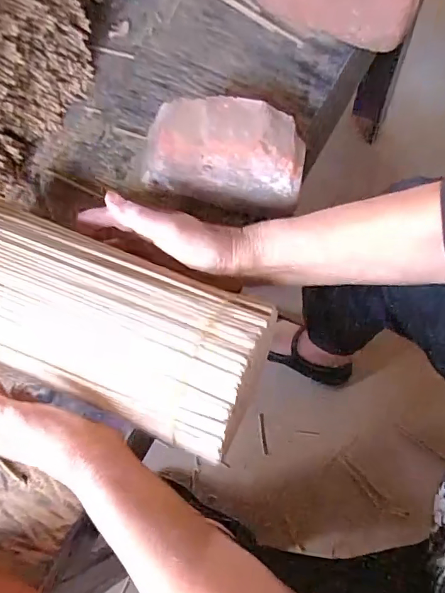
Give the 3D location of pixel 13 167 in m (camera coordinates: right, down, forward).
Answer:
(-0.233, -0.133, 0.578)

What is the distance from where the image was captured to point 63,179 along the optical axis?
0.583m

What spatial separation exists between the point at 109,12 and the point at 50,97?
0.466 ft

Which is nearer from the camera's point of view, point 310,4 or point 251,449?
point 310,4

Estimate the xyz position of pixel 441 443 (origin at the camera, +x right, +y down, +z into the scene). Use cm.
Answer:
(40.6, 28.2, 82.4)

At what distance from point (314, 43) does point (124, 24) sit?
0.237 meters

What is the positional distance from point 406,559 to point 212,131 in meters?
0.452

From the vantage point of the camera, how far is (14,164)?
57.9 cm

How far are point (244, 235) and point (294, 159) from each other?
0.089 meters

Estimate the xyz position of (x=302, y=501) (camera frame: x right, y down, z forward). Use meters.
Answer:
(0.149, 0.386, 0.812)

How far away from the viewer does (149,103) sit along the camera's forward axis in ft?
2.015

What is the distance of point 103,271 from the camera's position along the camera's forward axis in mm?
400

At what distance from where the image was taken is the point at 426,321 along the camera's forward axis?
0.507 metres

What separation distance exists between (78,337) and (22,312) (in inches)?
2.04

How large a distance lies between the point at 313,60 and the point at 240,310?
37.5 cm

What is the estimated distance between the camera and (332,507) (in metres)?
0.806

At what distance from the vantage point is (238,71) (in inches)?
24.51

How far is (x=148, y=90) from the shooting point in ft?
2.033

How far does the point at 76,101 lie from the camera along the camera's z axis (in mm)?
626
